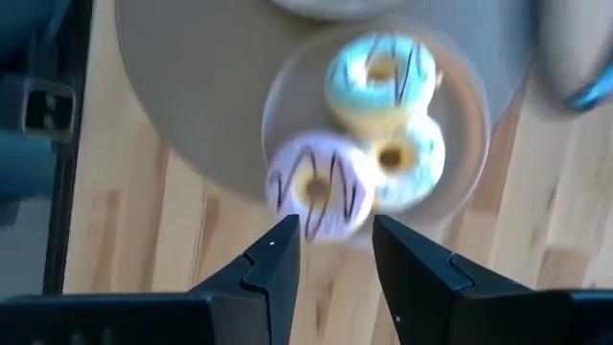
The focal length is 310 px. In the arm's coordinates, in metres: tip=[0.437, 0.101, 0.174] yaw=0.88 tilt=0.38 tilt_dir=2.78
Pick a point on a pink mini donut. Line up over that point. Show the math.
Pink mini donut: at (322, 172)
Going straight down, the gripper lands at: (345, 200)
Gap right in the picture: about -0.018 m
Gap up in the picture: about 0.022 m
Picture right, in the arm's axes = (cos(yaw), sin(yaw)) = (cos(0.88), sin(0.88)) = (0.637, 0.771)
Picture up, in the arm's axes = (-sin(yaw), cos(yaw)) = (-0.771, 0.637)
Move = gap right * picture right + gap up * picture up = -0.018 * (0.637, 0.771) + 0.022 * (-0.771, 0.637) = (-0.028, 0.000) m
Target = tip + move = (0.437, 0.101) + (-0.028, 0.000) = (0.409, 0.101) m
Distance to move = sqrt((-0.028)^2 + 0.000^2) = 0.028 m
Lined up before moving (within 0.02 m)? 0.028 >= 0.02, so no
